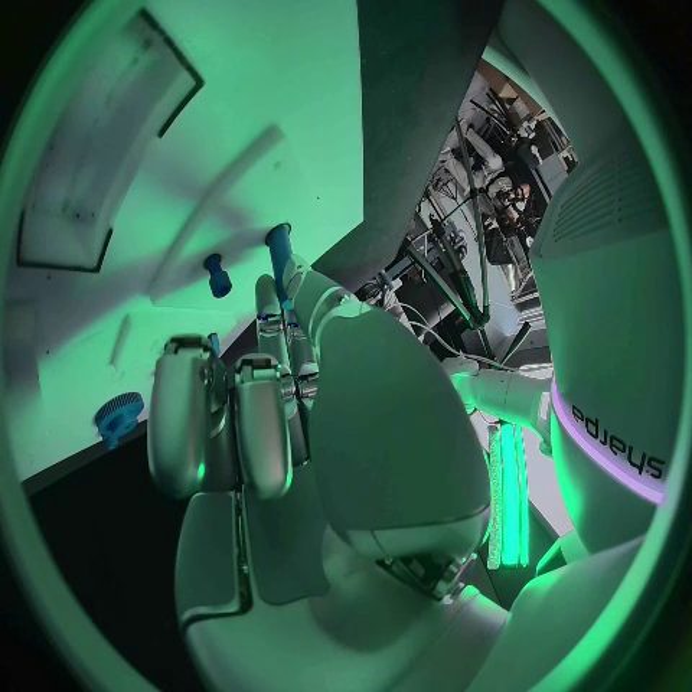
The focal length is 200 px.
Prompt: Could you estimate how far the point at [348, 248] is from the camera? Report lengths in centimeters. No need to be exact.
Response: Somewhere near 28 centimeters.

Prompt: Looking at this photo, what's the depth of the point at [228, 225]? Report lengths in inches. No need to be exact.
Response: Approximately 4 inches.

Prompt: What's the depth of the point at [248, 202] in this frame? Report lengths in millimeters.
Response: It's 93 millimeters away.

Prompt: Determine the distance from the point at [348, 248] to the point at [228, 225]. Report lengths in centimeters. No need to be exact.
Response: ~21 centimeters

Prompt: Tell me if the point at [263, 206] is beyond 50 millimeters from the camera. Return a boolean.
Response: true

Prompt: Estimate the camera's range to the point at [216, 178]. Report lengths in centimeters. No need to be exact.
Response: Estimated at 7 centimeters.

